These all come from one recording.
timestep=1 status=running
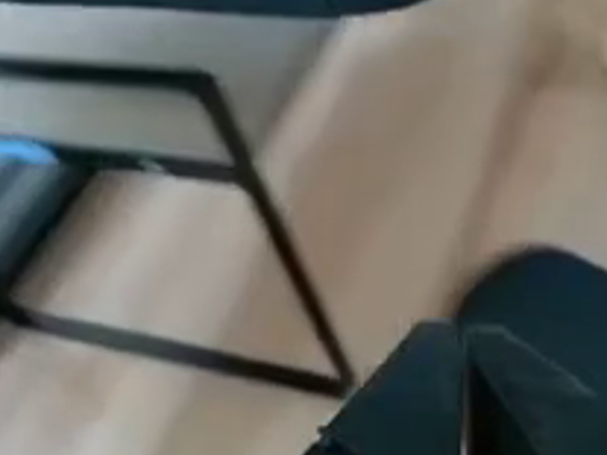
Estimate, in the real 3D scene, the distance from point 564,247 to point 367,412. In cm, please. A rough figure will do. about 37 cm
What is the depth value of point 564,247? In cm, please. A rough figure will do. about 43 cm
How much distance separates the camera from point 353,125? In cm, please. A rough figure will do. about 53 cm
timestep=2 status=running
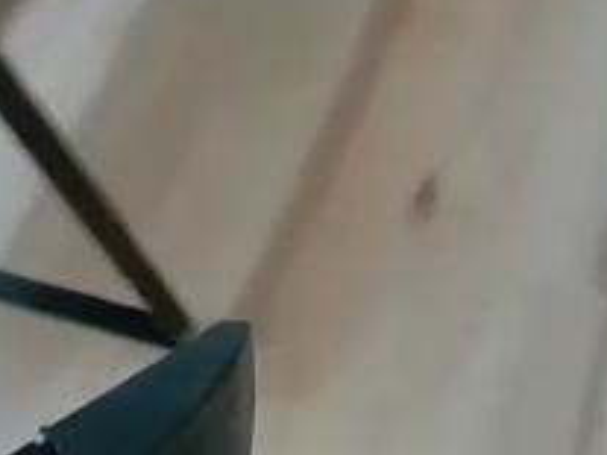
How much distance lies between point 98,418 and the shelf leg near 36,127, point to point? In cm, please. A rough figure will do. about 16 cm
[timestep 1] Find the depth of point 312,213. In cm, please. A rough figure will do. about 49 cm
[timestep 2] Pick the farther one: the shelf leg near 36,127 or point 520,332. point 520,332
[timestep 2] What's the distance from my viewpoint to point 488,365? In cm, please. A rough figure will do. about 28 cm
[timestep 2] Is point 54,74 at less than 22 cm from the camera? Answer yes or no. no
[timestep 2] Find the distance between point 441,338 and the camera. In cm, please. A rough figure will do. about 29 cm
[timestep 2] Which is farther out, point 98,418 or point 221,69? point 221,69
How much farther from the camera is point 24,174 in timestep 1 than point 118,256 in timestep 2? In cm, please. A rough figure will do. 28 cm
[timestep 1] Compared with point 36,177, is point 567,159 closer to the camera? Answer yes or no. yes
